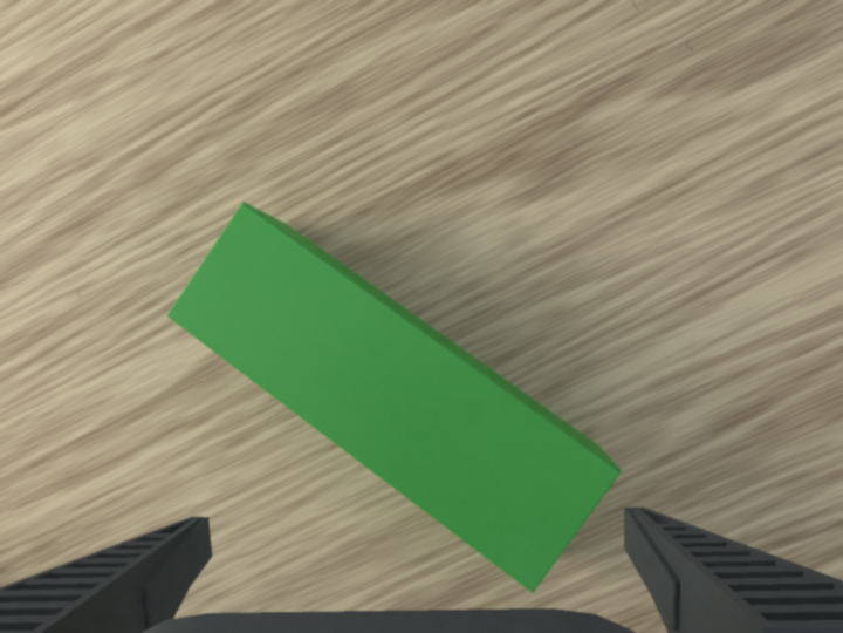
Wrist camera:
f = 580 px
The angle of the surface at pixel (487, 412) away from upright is 90°.
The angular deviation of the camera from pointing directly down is 8°.
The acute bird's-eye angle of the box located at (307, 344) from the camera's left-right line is 35°.
